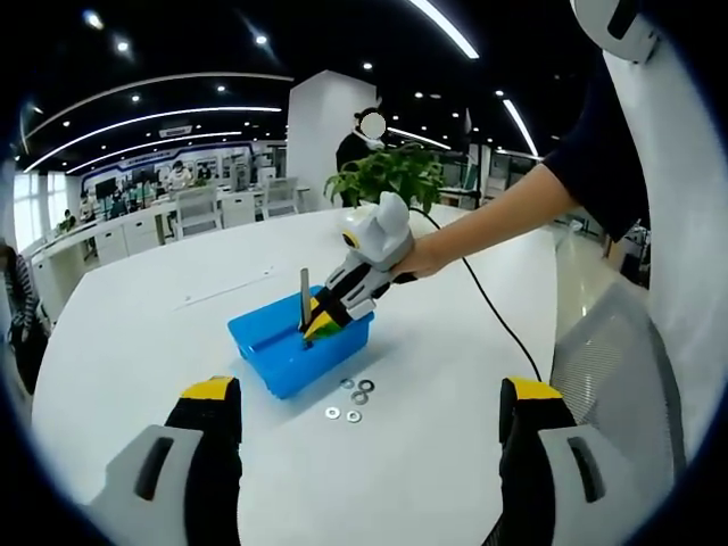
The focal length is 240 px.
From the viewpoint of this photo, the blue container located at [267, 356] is 294 mm away.
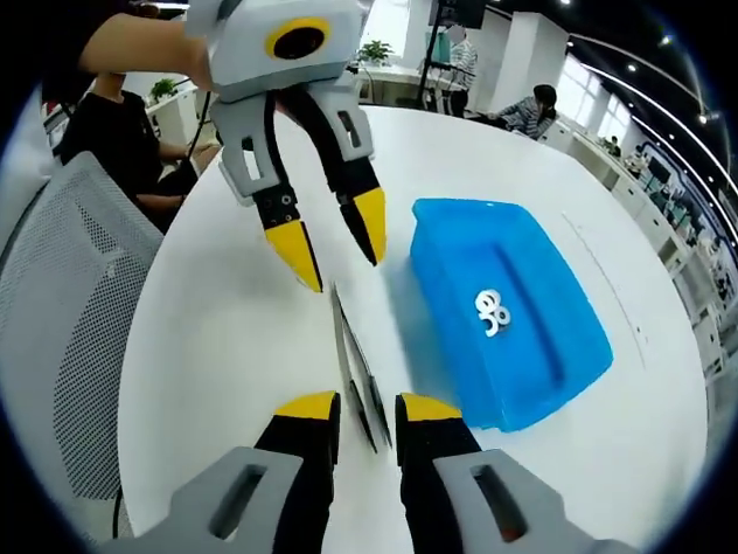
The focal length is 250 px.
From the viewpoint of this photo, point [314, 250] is 209 mm away.
